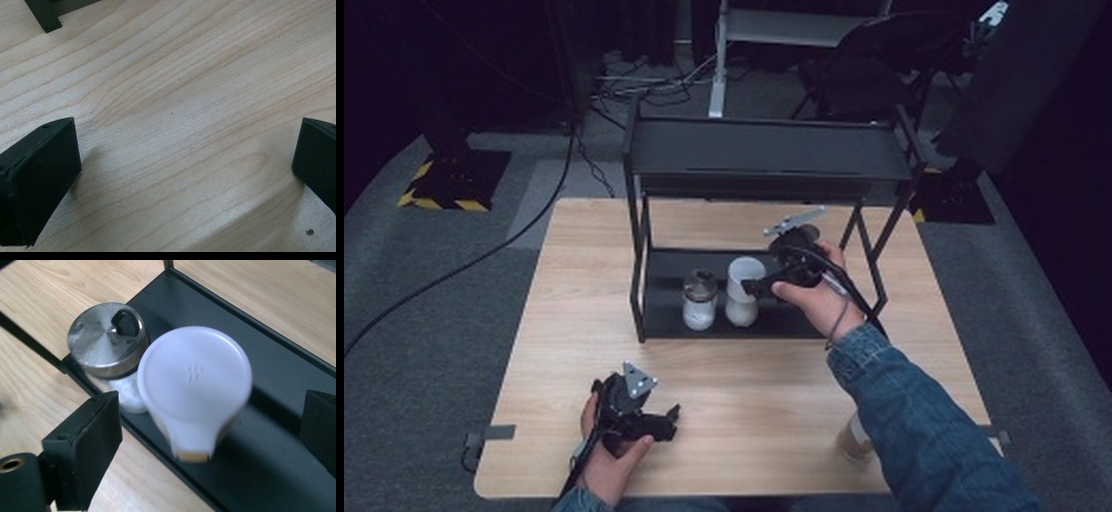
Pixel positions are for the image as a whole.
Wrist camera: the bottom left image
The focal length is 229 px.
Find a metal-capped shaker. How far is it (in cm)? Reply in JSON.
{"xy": [107, 338], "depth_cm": 15.5}
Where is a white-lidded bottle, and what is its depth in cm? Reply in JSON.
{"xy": [195, 385], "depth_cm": 11.6}
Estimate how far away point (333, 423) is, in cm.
8.0
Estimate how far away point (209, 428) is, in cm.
10.6
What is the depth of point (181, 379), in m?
0.12
